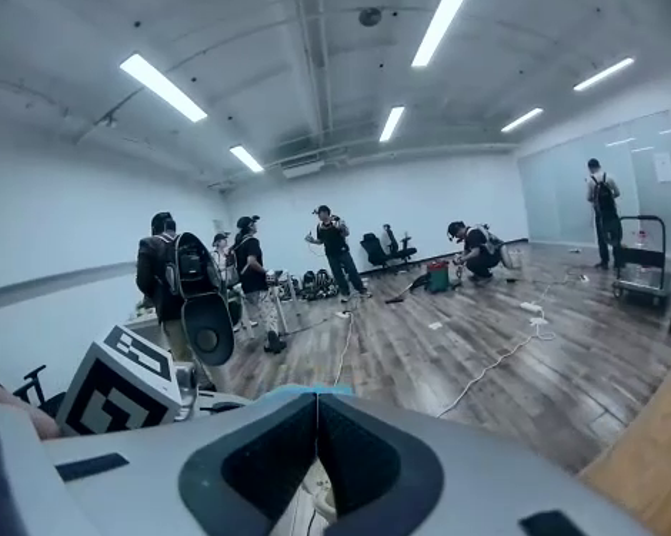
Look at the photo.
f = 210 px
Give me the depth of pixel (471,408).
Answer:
3.3ft
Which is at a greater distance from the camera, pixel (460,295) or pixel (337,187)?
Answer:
pixel (337,187)
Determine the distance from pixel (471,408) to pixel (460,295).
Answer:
6.7ft
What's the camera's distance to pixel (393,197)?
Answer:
17.7ft
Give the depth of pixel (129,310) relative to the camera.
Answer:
7.5ft
